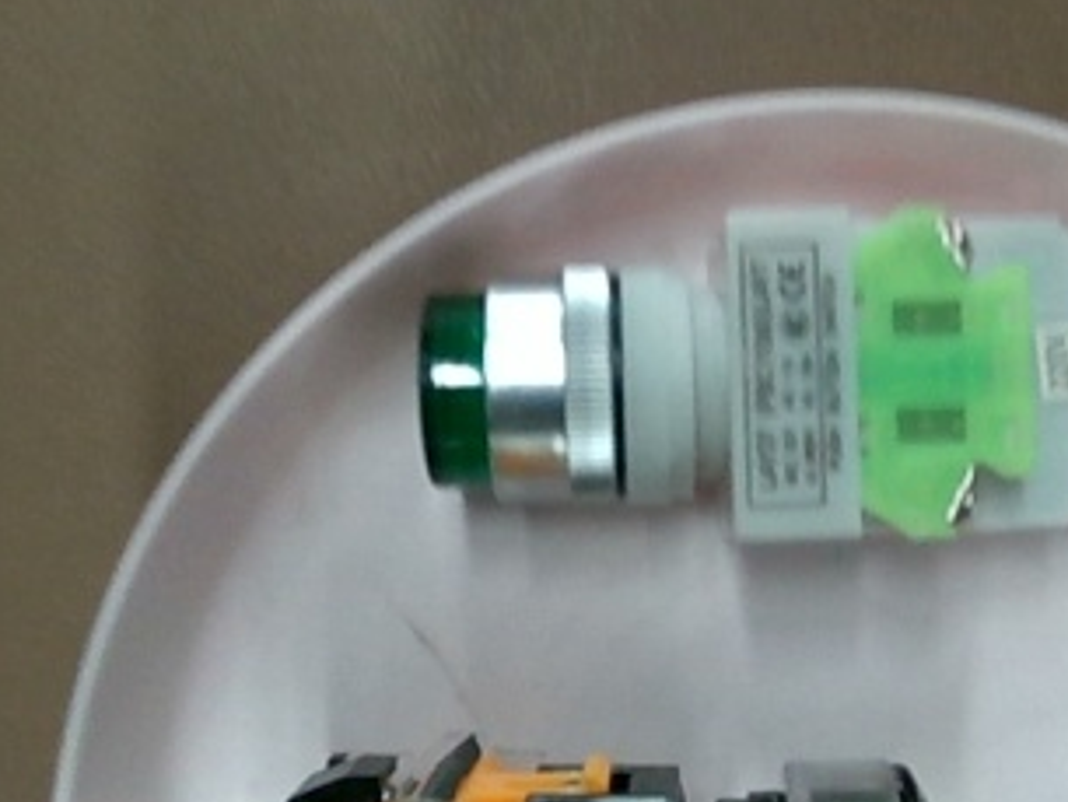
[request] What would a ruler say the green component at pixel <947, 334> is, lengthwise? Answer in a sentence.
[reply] It's about 3.7 cm long.
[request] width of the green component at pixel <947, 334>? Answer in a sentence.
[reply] I'd say 2.1 cm.
